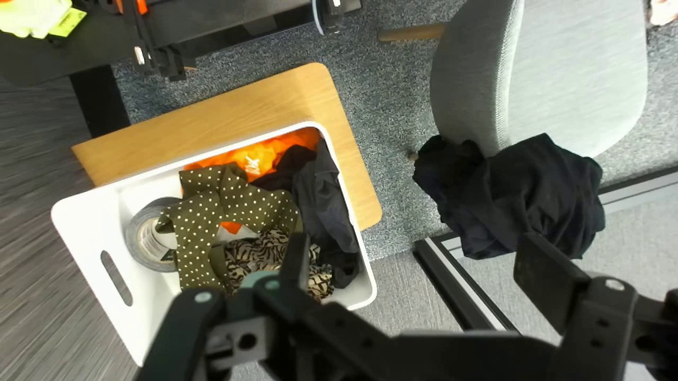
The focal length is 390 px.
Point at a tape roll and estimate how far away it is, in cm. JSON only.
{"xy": [151, 246], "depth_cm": 63.3}
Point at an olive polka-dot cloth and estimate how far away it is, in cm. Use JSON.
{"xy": [222, 199], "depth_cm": 61.0}
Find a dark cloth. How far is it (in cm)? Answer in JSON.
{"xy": [316, 189], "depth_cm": 54.9}
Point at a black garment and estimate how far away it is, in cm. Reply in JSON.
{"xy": [519, 192], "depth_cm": 50.7}
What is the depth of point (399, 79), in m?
1.298
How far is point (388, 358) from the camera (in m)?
0.077
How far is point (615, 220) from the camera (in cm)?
154.9
